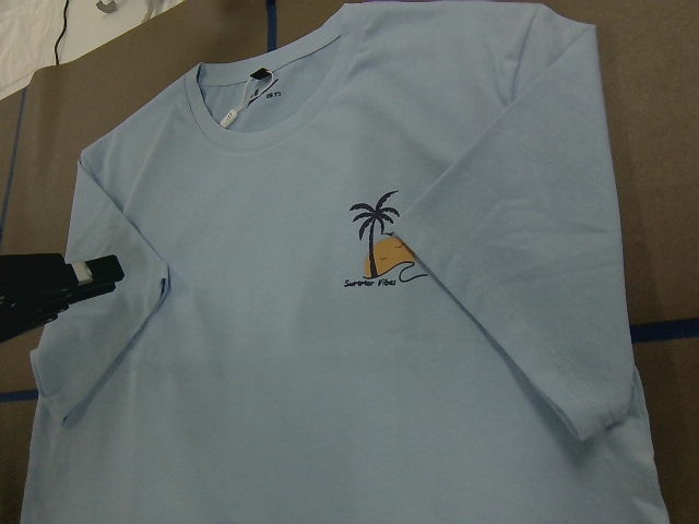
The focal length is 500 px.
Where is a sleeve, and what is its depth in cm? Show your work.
Location: (516, 229)
Edges: (411, 246), (619, 218)
Size in the image = sqrt((619 - 411)^2 + (246 - 218)^2) = 210 px
Actual size ≈ 12.6 cm
Depth = focal length * actual size / size in the image = 500 * 12.6 / 210 = 30.0 cm
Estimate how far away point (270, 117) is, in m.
0.442
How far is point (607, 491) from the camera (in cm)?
26.1
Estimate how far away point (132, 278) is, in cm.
46.9
